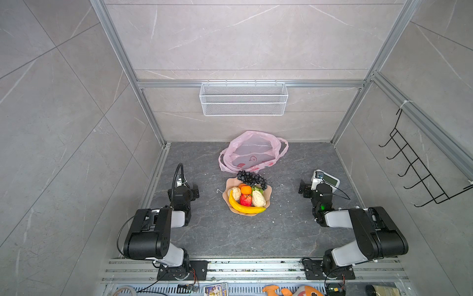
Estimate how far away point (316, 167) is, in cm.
110.0
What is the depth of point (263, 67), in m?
0.888
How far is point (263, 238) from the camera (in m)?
0.833
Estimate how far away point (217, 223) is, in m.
0.884
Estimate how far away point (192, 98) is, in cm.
101.0
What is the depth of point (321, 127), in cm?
118.0
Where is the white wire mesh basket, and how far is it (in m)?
(218, 101), 0.901 m
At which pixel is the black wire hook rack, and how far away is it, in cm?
(425, 176), 63.8 cm
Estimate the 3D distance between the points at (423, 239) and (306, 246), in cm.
42.0
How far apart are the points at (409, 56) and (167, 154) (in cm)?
130.7
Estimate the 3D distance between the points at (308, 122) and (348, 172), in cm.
40.2
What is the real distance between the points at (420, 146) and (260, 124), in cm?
75.7
